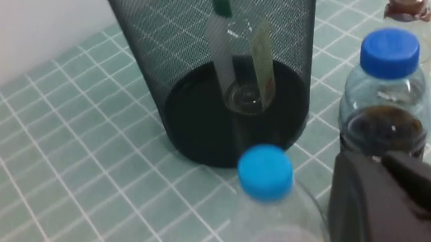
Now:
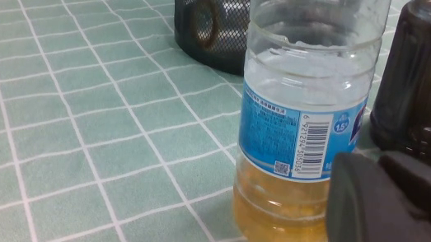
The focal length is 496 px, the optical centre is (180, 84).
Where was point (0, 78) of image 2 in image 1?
[50, 238]
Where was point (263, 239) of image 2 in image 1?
out of view
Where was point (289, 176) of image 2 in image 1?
out of view
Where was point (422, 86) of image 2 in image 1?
hidden
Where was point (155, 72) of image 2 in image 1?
[165, 189]
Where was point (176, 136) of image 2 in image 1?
out of view
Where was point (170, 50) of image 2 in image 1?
[170, 156]
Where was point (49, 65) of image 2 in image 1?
[81, 208]
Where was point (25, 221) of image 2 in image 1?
out of view
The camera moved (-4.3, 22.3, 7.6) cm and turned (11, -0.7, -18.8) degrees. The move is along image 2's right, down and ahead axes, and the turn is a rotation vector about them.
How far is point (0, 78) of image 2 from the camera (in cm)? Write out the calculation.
In image 1: (50, 238)
Lens distortion: small
With the camera's turn undone = (50, 238) rotated by (-11, 0.7, 18.8) degrees = (-15, 293)
Shift in y = 293 - 78 = 215 px
Pixels from centre = 293 - 84 = 209 px
Depth = (focal length * move down - pixels from centre * move ahead) / shift = (496 * 22.3 - 209 * 7.6) / 215 = (11060.8 - 1588.4) / 215 = 9472.4 / 215 = 44.1 cm
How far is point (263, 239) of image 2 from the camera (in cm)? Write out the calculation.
In image 1: out of view, so can't triangulate
Depth ≈ 28.1 cm
